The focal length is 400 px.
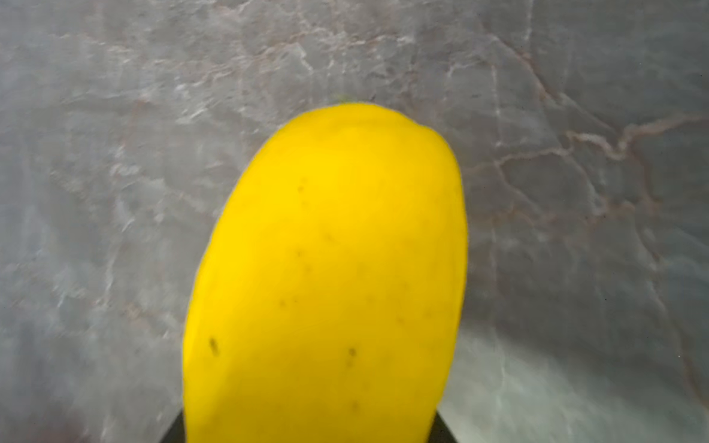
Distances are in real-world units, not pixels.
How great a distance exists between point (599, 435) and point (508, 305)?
37mm

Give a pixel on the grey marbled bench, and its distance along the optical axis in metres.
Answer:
[97, 70], 0.179 metres

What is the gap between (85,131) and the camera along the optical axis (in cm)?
18.5

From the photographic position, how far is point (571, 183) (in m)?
0.12

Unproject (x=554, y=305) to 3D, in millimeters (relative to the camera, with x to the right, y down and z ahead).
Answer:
(56, 21, 126)

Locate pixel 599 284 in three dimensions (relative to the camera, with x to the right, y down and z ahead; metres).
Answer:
(0.066, 0.015, 0.122)

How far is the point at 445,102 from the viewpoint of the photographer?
0.427 ft

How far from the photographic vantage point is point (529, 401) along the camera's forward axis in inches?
5.15

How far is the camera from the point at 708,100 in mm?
111

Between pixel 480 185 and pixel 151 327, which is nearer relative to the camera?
pixel 480 185

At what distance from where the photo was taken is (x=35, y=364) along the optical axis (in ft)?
0.68

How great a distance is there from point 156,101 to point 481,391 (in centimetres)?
16.4

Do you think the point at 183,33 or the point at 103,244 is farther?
the point at 103,244

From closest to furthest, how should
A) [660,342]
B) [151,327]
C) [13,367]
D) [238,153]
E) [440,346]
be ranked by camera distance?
[440,346]
[660,342]
[238,153]
[151,327]
[13,367]

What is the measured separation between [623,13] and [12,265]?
292mm

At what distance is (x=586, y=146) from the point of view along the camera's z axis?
12.0 cm

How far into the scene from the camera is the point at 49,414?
0.671 feet

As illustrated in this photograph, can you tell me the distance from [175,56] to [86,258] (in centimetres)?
10.5
